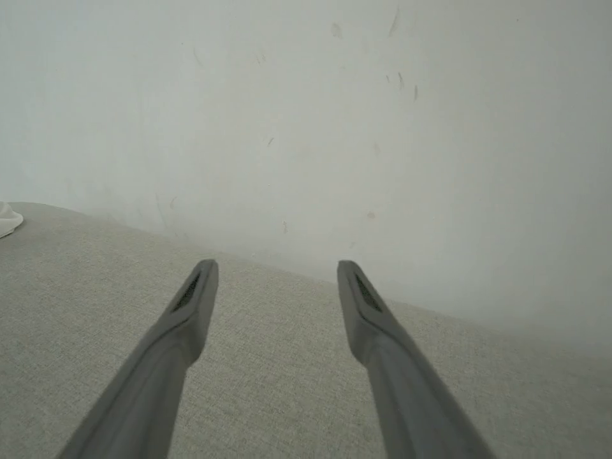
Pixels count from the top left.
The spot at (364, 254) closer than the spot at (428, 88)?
no
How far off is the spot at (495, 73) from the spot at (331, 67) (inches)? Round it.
~7 inches
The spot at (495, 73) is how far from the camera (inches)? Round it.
~12 inches
